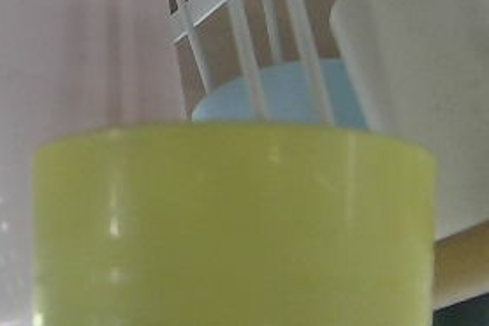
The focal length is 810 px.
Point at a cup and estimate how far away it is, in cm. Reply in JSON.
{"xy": [234, 270], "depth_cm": 10.2}
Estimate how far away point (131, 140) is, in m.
0.108
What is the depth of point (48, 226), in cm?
11.9
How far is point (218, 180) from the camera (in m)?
0.103
